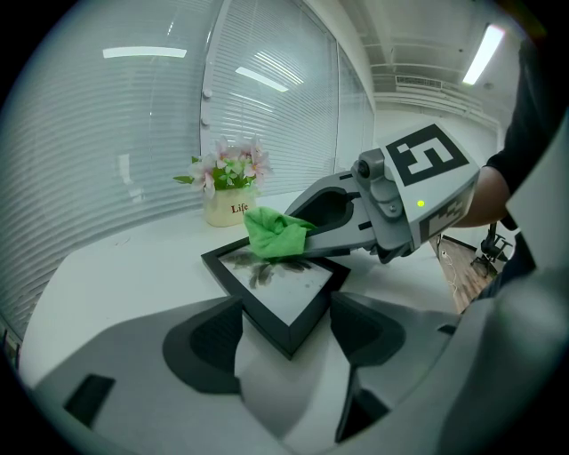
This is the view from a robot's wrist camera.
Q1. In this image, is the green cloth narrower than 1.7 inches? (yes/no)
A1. No

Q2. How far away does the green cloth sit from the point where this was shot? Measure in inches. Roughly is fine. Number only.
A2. 5

